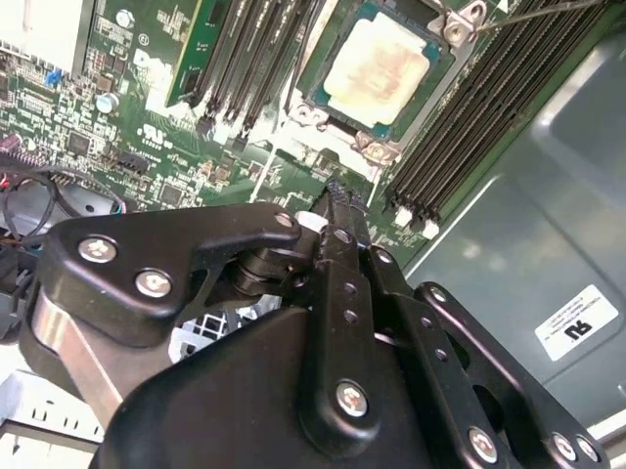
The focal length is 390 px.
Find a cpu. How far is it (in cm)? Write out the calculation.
Pixel: (377, 72)
Edge pixels: (349, 117), (403, 28)
Apparent size = sqrt((403 - 349)**2 + (117 - 28)**2) = 104 px
True size ~ 4.9 cm
Distance = focal length * true size / apparent size = 390 * 4.9 / 104 = 18.4 cm
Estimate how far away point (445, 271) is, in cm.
23.5
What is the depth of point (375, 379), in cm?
6.9
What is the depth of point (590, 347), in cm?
14.0
